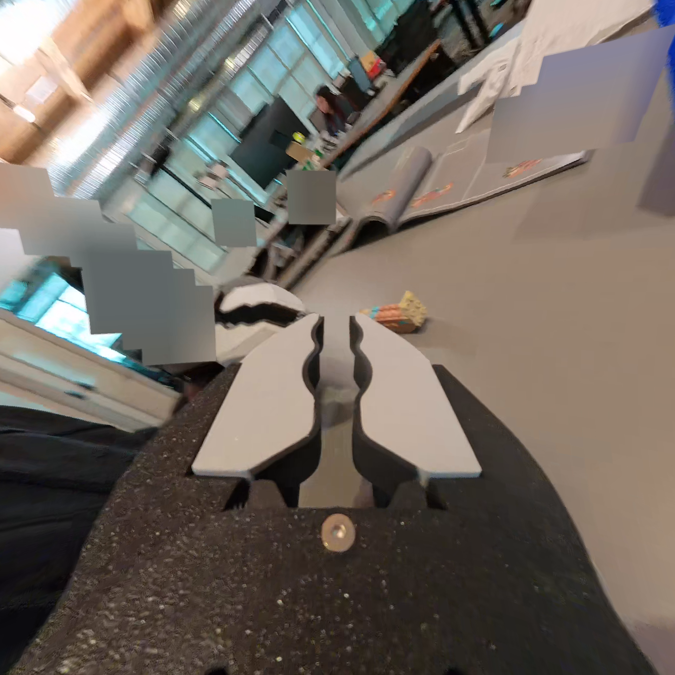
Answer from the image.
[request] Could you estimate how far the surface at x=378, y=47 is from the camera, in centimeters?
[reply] about 376.4 cm
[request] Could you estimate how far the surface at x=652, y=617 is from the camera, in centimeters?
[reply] about 8.1 cm
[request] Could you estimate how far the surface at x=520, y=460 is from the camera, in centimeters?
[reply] about 6.7 cm
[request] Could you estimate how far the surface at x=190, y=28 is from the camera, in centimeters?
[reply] about 367.4 cm
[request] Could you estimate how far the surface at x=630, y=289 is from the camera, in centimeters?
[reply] about 13.1 cm
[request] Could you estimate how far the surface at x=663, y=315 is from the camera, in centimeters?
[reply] about 11.7 cm
